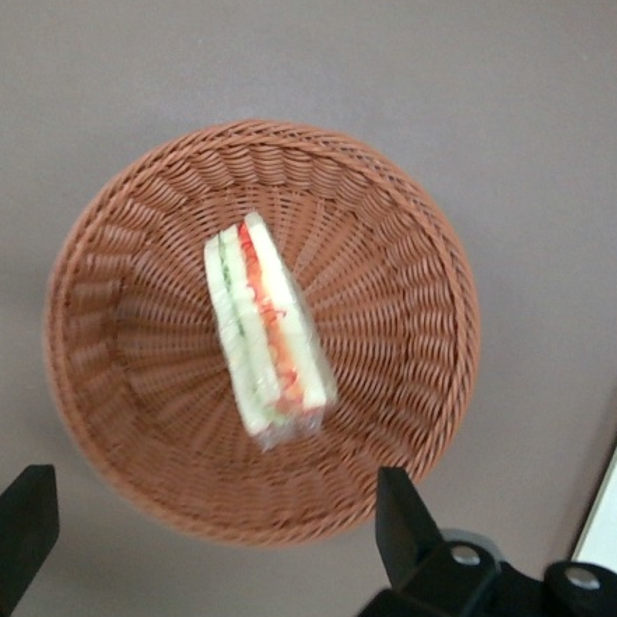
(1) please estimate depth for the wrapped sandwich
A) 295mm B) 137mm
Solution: A
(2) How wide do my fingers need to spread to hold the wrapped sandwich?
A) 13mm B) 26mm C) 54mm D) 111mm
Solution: C
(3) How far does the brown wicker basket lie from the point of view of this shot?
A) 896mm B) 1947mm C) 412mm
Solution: C
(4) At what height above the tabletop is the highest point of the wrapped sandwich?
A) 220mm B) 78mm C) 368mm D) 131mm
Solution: D
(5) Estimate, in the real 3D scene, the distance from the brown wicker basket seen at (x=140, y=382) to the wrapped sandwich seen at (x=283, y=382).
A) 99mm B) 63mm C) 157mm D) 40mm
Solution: C
